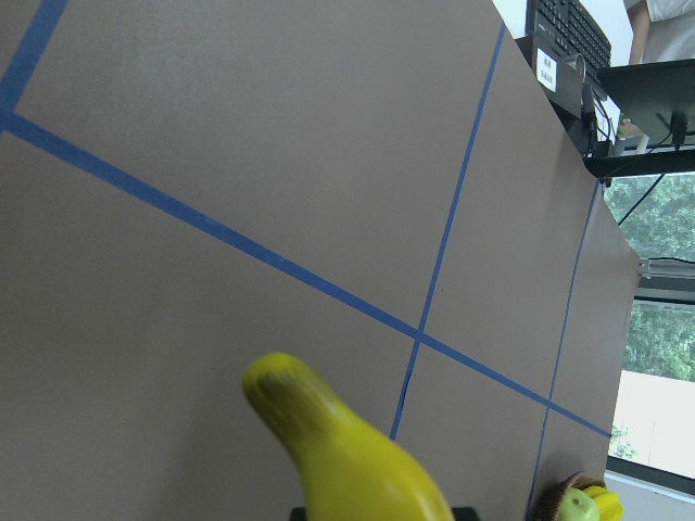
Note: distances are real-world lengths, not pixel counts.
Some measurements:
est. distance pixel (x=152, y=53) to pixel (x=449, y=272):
36.3 cm
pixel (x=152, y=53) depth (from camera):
29.2 cm
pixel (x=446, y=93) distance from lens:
52.1 cm
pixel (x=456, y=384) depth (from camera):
57.2 cm
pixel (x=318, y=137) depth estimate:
39.2 cm
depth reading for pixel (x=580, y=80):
83.3 cm
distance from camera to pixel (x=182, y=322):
31.6 cm
